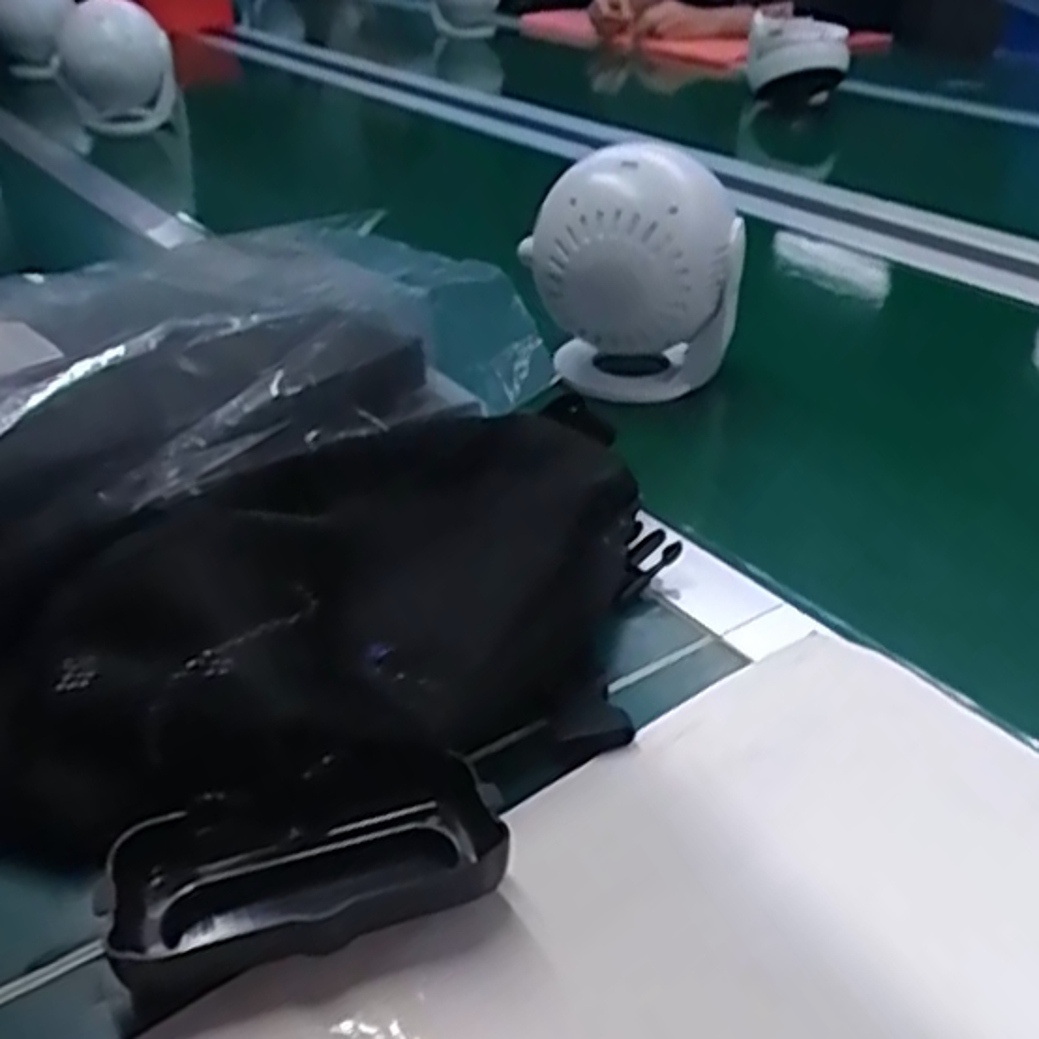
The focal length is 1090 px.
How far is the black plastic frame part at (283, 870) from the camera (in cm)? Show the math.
Opposite edges: (108, 963), (499, 817)
Real size ≈ 12.4 cm
Apparent size = sqrt((499 - 108)^2 + (963 - 817)^2) = 417 px
Depth = focal length * real size / apparent size = 1090 * 12.4 / 417 = 32.4 cm
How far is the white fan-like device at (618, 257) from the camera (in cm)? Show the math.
Opposite edges: (631, 141), (631, 404)
Real size ≈ 14.8 cm
Apparent size = 404 - 141 = 263 px
Depth = focal length * real size / apparent size = 1090 * 14.8 / 263 = 61.3 cm
